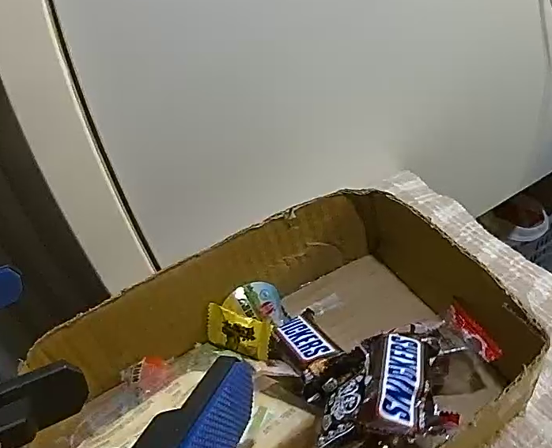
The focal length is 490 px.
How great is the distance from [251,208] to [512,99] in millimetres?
300

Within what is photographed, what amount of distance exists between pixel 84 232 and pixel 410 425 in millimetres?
241

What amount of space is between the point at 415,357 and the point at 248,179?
20.4 centimetres

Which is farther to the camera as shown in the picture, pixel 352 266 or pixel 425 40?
pixel 425 40

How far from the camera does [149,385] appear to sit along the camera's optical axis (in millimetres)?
278

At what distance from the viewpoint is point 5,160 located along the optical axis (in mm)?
390

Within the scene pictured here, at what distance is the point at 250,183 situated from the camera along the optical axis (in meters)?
0.38

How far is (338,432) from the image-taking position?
21.1 centimetres

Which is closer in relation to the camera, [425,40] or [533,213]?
[425,40]

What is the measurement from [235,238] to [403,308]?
0.12m

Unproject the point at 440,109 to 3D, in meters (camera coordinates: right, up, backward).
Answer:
(0.148, 0.108, -0.424)

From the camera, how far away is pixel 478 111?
1.473 feet

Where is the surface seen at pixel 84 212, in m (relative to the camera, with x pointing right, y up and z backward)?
(-0.131, 0.008, -0.310)

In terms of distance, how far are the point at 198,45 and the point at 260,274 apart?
154mm

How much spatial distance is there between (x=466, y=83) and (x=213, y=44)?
0.825ft

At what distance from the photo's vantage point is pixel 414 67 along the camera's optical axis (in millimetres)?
385

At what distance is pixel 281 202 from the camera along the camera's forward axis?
39.9 centimetres

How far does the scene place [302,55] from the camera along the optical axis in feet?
1.10

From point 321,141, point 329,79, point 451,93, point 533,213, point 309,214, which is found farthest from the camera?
point 533,213

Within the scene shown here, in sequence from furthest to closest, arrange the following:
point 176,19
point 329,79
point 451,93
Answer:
point 451,93, point 329,79, point 176,19

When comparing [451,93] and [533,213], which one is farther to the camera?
[533,213]

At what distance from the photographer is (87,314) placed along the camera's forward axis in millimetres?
284

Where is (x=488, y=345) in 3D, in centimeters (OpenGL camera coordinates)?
(11.3, -6.7, -24.0)
